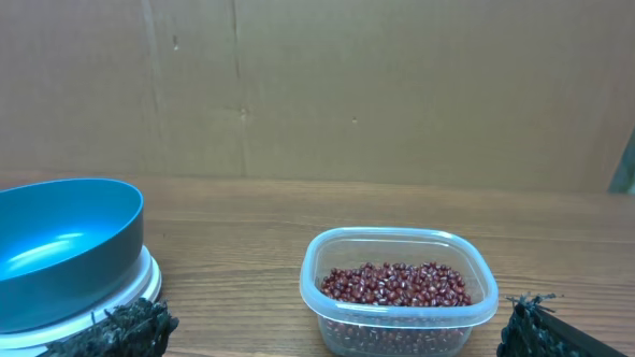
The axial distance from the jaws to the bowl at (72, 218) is 24.6 centimeters.
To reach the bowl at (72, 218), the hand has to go left.
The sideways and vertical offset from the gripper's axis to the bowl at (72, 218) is 28.5 centimeters left and 10.6 centimeters down.
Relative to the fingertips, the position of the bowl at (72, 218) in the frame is higher.
